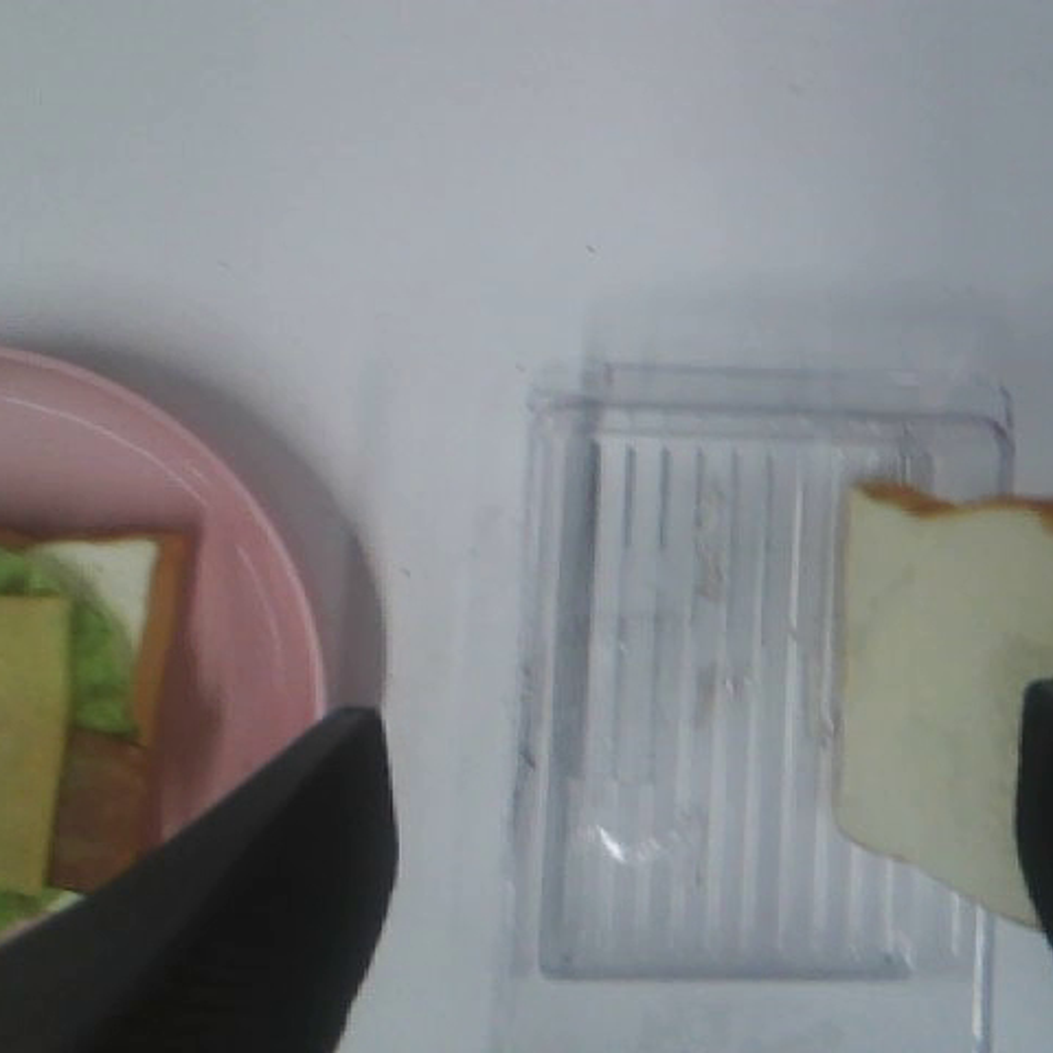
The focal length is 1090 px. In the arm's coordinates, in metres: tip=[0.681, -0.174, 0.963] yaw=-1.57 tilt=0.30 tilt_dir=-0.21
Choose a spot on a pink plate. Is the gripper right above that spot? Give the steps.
Pink plate: at (84, 455)
Where the gripper would land: (627, 534)
Offset right in the image ≈ -0.163 m
Offset up in the image ≈ 0.025 m
Image right, in the arm's axes = (cos(yaw), sin(yaw)) = (cos(-1.57), sin(-1.57)) = (0.001, -1.000)
Image up, in the arm's axes = (-sin(yaw), cos(yaw)) = (1.000, 0.001)
Move = offset right * image right + offset up * image up = -0.163 * (0.001, -1.000) + 0.025 * (1.000, 0.001) = (0.025, 0.163) m
New position = tip + move = (0.681, -0.174) + (0.025, 0.163) = (0.706, -0.011) m
Distance to move = sqrt(0.025^2 + 0.163^2) = 0.165 m
Lined up (within 0.02 m)? 0.165 >= 0.02, so no
